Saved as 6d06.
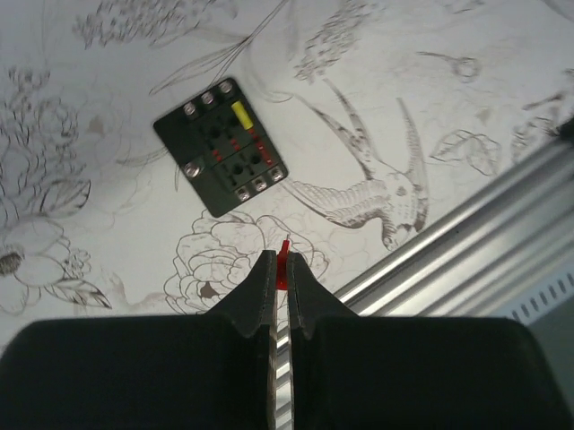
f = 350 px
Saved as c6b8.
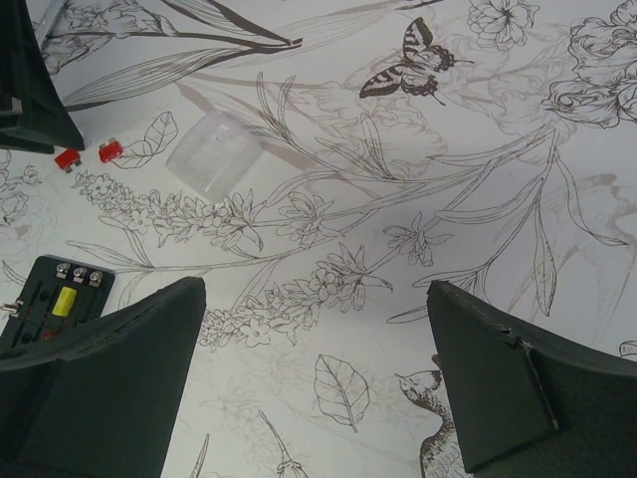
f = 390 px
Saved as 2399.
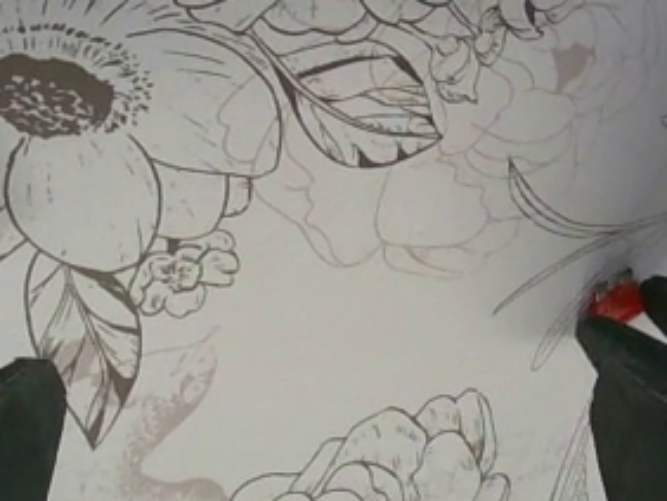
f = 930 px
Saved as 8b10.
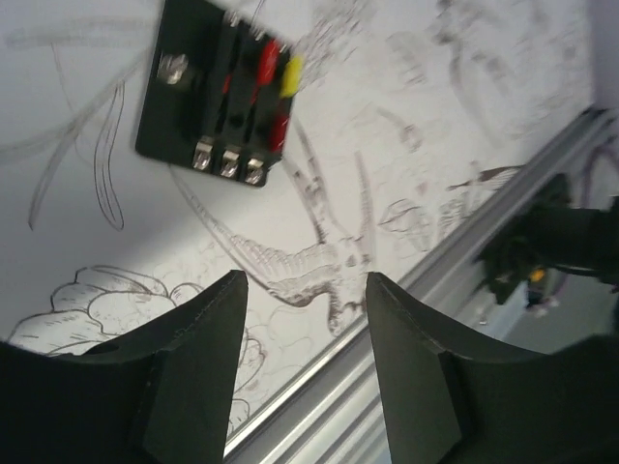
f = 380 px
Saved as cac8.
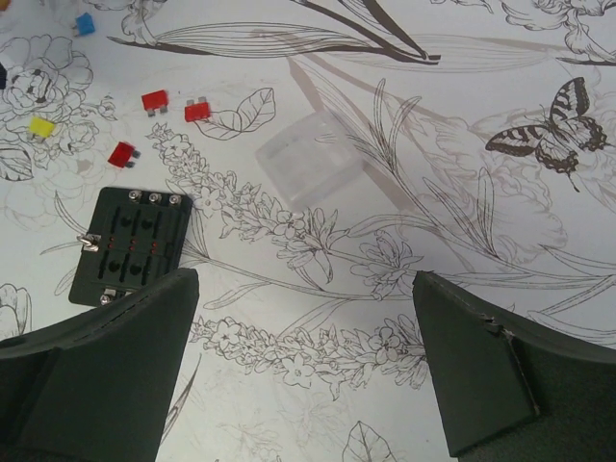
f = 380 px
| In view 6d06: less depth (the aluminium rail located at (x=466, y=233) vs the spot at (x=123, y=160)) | the spot at (x=123, y=160) |
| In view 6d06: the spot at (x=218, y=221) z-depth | 28.4 cm |
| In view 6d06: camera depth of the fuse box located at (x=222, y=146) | 25.1 cm |
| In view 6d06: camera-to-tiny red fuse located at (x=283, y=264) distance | 12.8 cm |
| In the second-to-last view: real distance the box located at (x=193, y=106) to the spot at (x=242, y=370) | 15.0 cm |
